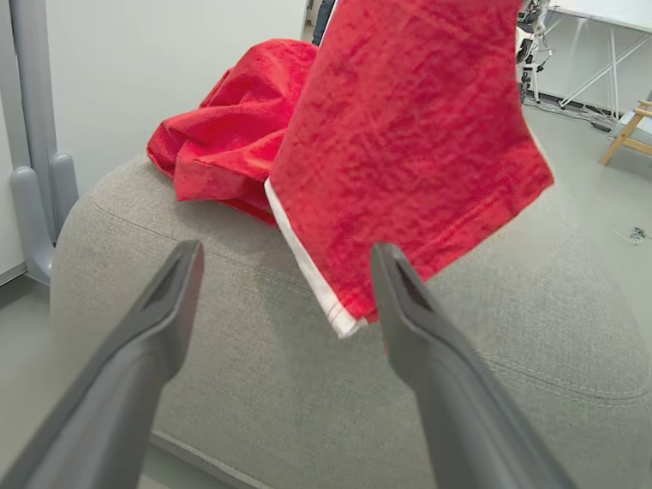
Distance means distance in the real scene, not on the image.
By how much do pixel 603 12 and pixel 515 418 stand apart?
4.039 metres

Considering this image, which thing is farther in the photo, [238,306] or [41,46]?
[41,46]

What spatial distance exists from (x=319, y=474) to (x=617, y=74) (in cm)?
399.2

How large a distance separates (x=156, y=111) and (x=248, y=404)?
653mm

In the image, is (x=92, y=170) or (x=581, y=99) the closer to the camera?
(x=92, y=170)

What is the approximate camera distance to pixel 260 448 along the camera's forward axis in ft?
1.179

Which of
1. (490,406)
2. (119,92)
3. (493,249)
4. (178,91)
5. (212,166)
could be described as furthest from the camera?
(178,91)

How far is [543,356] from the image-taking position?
314 millimetres

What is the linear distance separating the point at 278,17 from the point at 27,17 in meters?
0.790

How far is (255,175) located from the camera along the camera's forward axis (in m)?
0.285

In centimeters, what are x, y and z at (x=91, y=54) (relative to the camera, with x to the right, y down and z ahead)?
(-35.7, -29.3, 58.7)

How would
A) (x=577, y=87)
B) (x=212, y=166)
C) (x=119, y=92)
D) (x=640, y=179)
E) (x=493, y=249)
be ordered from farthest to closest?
(x=577, y=87) → (x=640, y=179) → (x=119, y=92) → (x=493, y=249) → (x=212, y=166)

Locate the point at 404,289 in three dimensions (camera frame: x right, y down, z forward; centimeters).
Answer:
(1.7, 1.0, 9.4)

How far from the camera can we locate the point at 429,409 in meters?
0.079

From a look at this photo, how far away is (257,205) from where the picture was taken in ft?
1.079

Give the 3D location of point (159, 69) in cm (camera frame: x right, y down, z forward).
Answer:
(-31.4, -33.4, 74.9)

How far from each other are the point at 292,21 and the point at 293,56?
1036mm

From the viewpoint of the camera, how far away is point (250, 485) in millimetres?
388

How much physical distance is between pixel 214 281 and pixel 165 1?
626 mm

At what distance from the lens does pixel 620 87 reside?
10.985 feet

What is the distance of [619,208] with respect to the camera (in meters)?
1.990

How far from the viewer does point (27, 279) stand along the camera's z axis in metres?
0.666

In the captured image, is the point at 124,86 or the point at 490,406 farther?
the point at 124,86
